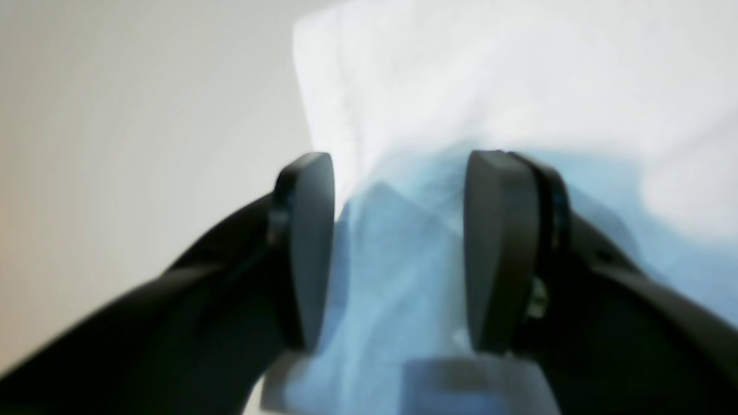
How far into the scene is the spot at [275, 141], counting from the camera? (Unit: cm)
around 15.9 cm
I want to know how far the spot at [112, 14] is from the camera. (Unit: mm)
around 212 mm
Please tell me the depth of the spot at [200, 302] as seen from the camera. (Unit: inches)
around 2.9 in
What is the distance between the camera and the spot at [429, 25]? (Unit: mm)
around 136 mm
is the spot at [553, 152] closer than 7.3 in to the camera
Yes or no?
yes
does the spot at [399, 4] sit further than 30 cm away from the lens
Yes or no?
no
